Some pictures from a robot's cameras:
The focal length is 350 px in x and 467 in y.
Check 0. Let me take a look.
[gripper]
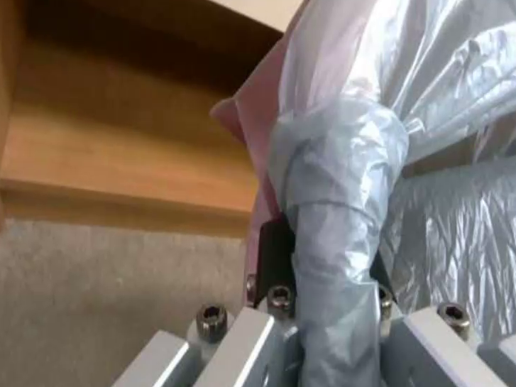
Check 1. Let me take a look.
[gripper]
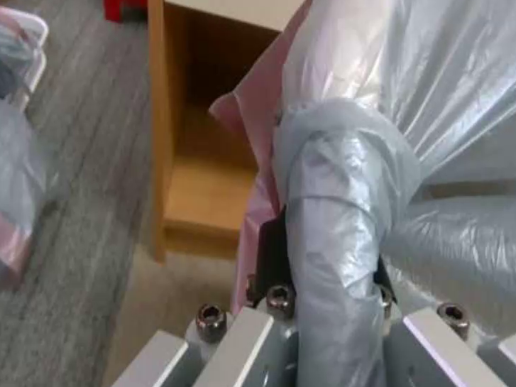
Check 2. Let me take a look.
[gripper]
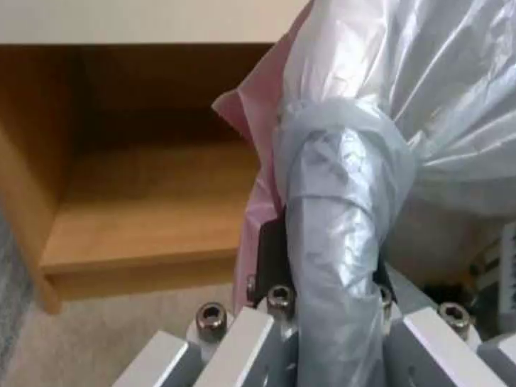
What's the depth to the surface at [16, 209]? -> 405 mm.
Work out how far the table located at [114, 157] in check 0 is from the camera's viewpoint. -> 462 mm.
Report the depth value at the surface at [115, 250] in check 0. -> 470 mm.
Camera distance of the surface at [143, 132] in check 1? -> 637 mm.
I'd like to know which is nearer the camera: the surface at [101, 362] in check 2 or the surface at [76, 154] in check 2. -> The surface at [101, 362] in check 2.
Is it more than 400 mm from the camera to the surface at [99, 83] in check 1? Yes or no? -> Yes.
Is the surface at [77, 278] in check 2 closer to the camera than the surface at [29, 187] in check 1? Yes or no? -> No.
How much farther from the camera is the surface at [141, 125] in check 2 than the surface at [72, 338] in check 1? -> 224 mm.
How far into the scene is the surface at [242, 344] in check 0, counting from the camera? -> 83 mm.
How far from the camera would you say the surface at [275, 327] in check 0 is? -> 90 mm.
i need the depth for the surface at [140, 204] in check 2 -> 522 mm.
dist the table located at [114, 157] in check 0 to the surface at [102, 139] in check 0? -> 26 mm.
